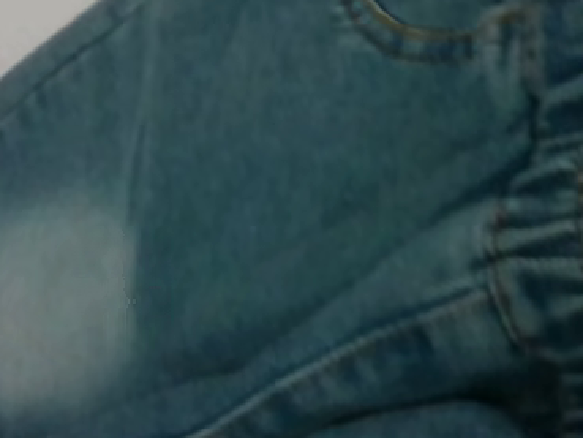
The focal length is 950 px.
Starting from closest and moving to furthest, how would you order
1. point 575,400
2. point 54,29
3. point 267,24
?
point 575,400, point 267,24, point 54,29

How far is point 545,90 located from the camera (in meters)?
0.245

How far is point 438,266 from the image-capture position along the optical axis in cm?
24.8

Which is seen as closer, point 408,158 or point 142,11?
point 408,158

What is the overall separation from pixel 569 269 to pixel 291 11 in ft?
0.545

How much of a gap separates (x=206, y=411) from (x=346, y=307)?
0.237ft

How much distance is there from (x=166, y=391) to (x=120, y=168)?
0.414 ft

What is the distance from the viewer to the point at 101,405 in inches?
16.63

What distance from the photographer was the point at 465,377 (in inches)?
9.61

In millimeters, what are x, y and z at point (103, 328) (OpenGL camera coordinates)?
(-81, -47, -429)

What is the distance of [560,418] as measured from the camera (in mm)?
229

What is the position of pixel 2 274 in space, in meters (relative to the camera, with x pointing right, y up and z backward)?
(-0.148, -0.028, -0.514)

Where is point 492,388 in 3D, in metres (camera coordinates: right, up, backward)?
(0.051, -0.043, -0.240)

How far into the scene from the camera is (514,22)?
258mm

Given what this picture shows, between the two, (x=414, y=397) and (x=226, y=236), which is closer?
(x=414, y=397)

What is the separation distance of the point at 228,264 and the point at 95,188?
115 millimetres

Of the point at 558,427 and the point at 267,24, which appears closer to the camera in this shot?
the point at 558,427

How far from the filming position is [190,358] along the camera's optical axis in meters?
0.368

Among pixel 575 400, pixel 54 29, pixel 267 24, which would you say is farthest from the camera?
pixel 54 29

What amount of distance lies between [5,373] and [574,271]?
355 millimetres

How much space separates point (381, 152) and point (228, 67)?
0.319 ft

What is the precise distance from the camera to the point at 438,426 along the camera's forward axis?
0.824ft

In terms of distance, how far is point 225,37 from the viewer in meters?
0.376
